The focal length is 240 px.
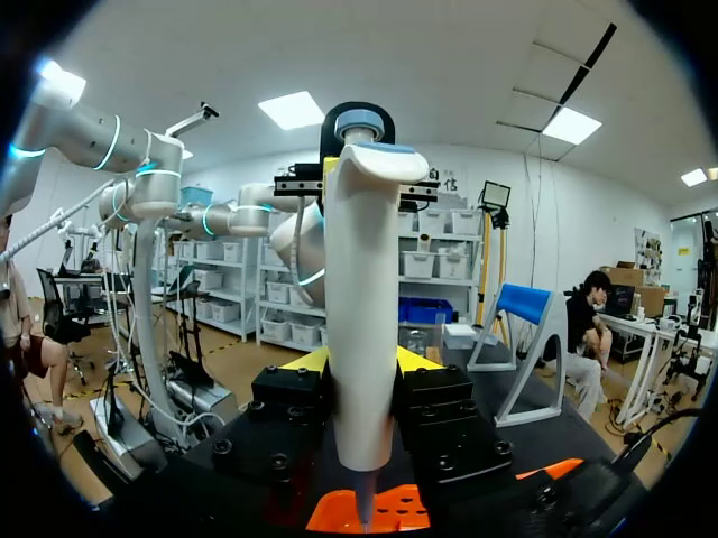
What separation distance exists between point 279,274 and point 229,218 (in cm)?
235.5

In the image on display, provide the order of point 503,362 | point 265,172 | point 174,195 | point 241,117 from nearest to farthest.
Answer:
point 174,195 → point 503,362 → point 241,117 → point 265,172

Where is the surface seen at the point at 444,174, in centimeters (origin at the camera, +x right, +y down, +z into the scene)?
(98.0, -105.8, 261.3)

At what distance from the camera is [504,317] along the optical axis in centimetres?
241.8

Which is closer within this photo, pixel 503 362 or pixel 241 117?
pixel 503 362

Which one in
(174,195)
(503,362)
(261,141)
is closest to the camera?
(174,195)

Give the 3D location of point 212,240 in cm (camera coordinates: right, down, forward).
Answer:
(-238.3, -33.7, 318.3)

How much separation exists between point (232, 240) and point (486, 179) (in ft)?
11.699

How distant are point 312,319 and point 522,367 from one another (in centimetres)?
256.7

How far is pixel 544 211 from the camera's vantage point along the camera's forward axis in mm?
2322

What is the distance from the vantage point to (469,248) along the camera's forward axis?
240.3 centimetres

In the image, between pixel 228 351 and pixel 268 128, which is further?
pixel 268 128

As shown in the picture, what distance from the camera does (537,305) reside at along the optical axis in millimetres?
365

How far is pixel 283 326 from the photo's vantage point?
7.863 ft

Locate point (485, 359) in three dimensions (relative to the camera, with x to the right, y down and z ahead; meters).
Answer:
(0.409, 0.329, 0.674)

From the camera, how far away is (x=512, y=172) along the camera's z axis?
2.420 metres

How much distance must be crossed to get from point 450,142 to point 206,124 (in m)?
3.091

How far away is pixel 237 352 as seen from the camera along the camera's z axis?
2.204 meters

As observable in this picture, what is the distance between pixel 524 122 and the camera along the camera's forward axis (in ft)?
5.772

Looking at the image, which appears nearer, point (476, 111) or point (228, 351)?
point (476, 111)

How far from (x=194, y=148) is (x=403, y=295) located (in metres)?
3.737

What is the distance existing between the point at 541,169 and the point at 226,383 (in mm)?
4243

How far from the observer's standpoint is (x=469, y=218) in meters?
2.042
